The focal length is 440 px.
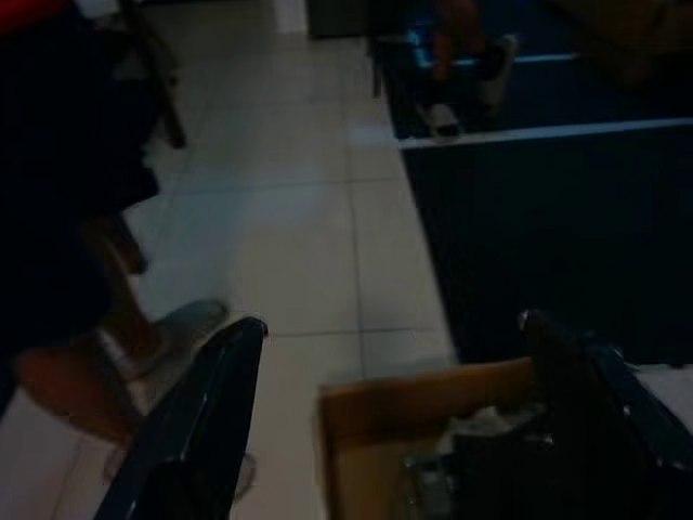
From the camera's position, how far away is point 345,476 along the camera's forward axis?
2.533 feet

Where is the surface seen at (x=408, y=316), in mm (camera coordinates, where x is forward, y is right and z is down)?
(1010, 128, 117)

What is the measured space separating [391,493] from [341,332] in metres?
0.353

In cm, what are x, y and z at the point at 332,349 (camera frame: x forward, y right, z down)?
(96.5, -4.3, 18.3)

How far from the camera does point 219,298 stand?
1065mm

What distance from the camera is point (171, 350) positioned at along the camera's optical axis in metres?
0.930

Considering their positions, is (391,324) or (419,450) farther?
(391,324)

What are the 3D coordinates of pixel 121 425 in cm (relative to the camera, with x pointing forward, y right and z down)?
(65.4, -34.5, 23.7)

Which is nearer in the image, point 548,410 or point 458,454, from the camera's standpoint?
point 548,410

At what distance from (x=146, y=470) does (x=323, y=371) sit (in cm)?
89.1

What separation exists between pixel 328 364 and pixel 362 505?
11.23 inches

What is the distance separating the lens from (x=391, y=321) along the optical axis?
1.004 m

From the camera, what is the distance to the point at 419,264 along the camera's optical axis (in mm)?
1110

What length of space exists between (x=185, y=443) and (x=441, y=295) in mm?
1007

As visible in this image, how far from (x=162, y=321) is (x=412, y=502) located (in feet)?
2.032

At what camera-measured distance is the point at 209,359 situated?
0.085 m

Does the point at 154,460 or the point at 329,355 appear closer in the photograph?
the point at 154,460

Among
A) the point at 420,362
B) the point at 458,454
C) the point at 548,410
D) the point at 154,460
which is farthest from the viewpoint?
the point at 420,362

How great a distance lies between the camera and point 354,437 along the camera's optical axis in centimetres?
80.7

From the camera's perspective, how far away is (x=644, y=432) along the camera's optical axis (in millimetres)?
66

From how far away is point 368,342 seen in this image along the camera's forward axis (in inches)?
38.22

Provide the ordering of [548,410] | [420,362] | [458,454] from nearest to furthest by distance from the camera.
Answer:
[548,410] < [458,454] < [420,362]

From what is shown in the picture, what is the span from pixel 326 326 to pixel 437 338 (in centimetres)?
25.0
